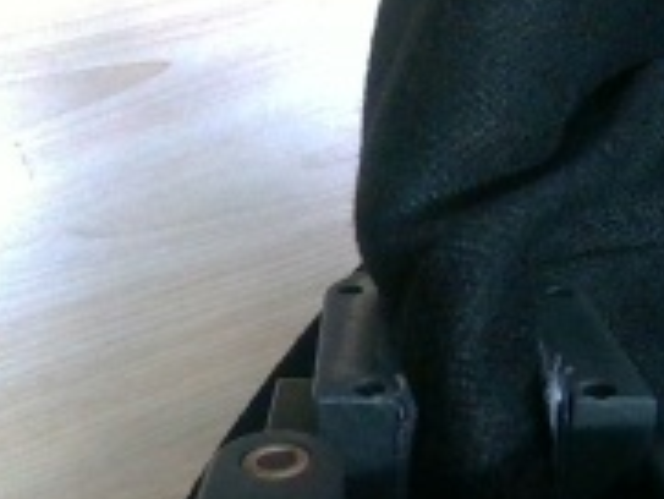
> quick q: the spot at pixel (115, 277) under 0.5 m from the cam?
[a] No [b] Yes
b
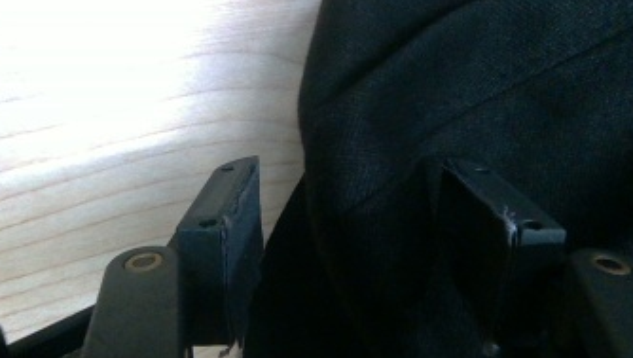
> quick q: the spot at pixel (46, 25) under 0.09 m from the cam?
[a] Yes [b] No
b
